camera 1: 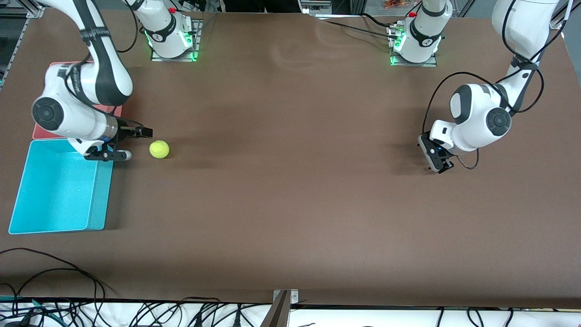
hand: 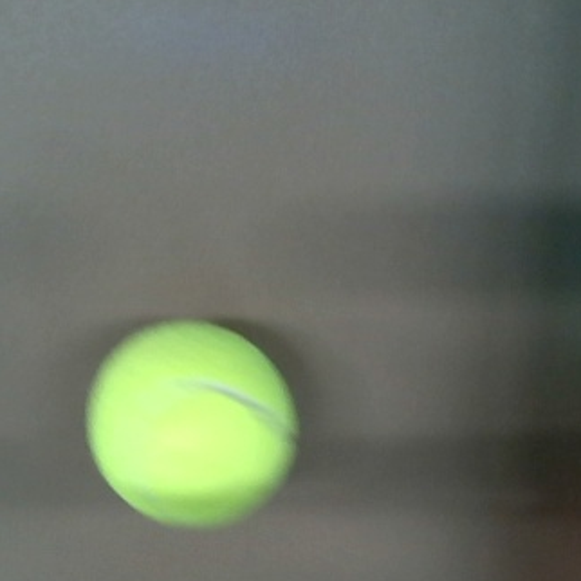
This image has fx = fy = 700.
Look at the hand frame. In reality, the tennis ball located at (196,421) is 7.4 centimetres wide.
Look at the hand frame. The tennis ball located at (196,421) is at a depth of 21.7 centimetres.
